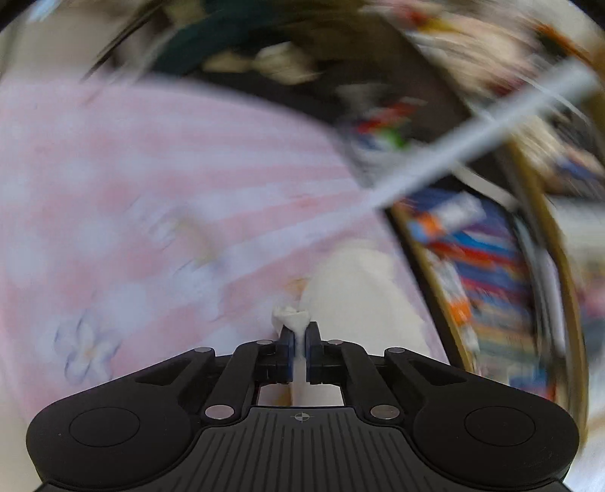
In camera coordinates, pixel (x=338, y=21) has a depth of 341 mm.
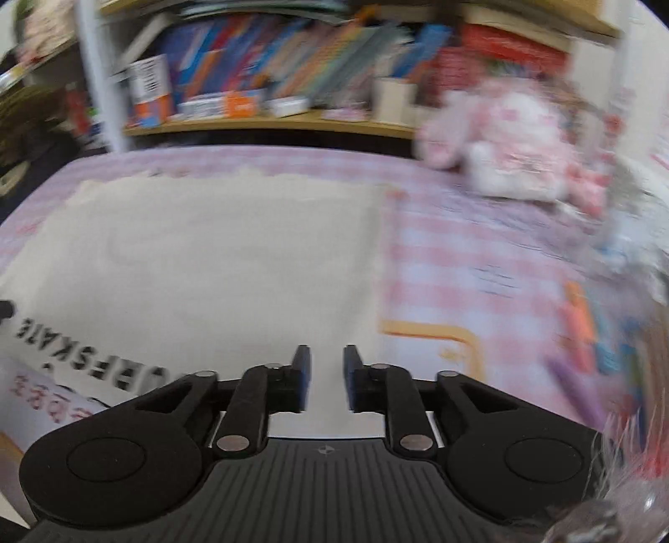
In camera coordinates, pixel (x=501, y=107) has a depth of 316 mm.
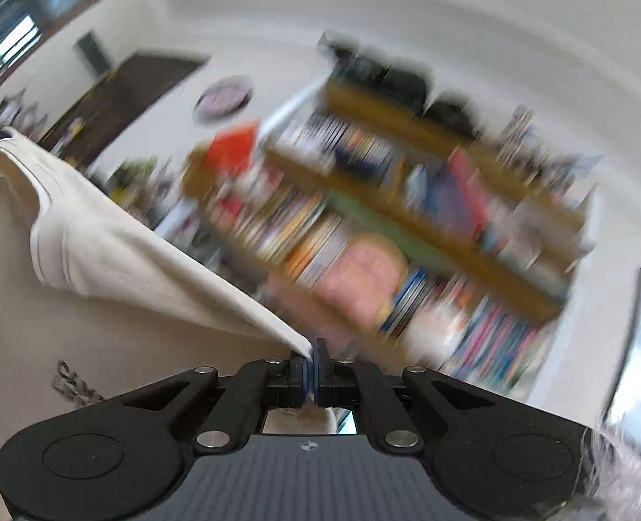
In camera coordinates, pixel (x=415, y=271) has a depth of 785 mm.
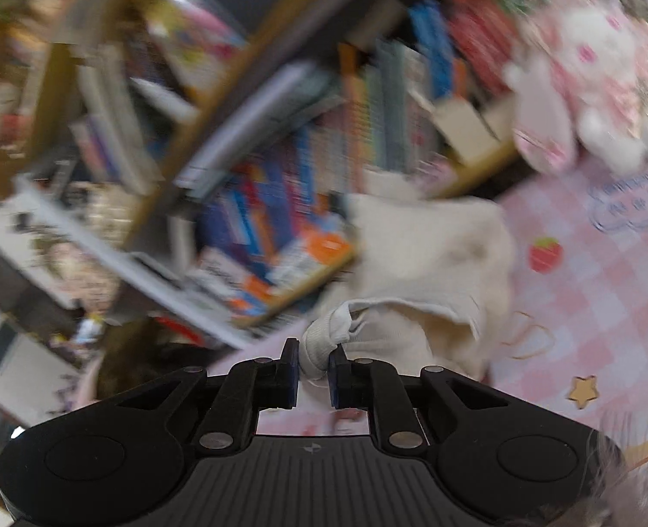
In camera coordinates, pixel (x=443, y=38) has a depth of 308 mm.
